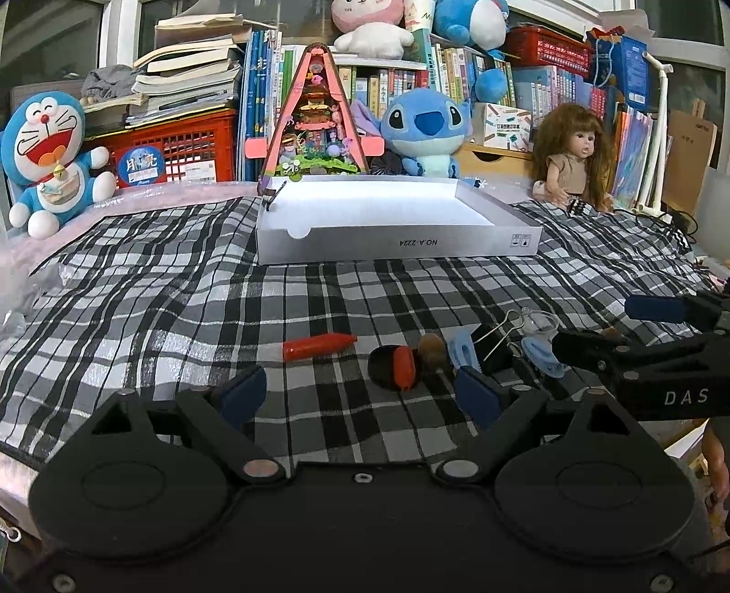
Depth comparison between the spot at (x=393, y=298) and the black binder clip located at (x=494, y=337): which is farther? the spot at (x=393, y=298)
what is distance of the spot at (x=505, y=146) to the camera about 64.1cm
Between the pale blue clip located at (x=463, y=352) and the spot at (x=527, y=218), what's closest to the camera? the pale blue clip located at (x=463, y=352)
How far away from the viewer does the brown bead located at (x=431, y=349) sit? about 20.1cm
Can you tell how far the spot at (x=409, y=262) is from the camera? about 31.7cm
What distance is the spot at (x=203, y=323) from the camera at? about 22.0cm
